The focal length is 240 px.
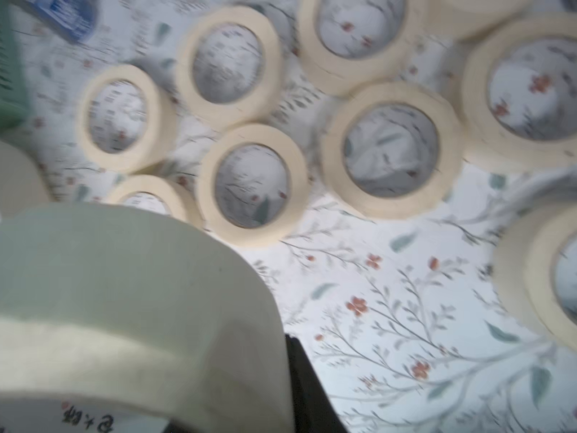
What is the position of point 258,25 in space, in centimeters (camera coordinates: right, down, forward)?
(-3.2, -18.3, 24.4)

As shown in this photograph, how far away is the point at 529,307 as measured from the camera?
22.6 centimetres

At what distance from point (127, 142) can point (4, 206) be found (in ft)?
0.464

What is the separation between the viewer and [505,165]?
9.29 inches

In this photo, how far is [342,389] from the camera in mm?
265

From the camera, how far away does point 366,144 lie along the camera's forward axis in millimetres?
269

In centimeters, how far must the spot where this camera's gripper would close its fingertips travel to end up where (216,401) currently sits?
5.1

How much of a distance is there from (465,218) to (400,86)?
0.134 meters

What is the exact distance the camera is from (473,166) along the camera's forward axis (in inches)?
10.23

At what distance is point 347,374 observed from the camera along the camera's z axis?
26.5 cm

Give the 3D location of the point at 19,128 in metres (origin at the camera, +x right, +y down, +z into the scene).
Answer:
(-0.401, -0.122, 0.310)

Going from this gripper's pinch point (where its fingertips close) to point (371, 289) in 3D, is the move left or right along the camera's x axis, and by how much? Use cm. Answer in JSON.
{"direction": "right", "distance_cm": 9.6}

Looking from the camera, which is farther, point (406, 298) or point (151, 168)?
point (151, 168)

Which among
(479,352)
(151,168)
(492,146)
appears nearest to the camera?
(492,146)

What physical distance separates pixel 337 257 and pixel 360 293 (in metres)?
0.041

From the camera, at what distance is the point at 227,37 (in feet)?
0.867

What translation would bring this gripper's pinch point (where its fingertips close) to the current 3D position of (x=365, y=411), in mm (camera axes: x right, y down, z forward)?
(88, 137, 168)

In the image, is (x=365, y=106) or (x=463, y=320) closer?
(x=365, y=106)

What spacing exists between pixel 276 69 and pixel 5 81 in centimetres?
38.2

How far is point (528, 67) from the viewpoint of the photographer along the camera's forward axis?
0.256 metres

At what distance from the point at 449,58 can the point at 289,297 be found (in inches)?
11.02

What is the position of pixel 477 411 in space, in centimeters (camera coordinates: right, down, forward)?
(17.4, 17.0, 25.5)

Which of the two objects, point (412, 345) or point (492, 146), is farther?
point (412, 345)

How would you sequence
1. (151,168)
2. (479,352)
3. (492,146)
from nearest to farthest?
1. (492,146)
2. (479,352)
3. (151,168)

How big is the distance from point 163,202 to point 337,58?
0.732 feet

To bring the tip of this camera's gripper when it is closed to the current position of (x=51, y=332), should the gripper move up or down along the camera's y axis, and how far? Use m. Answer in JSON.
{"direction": "up", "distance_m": 0.029}

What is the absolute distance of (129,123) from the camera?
29.4 cm
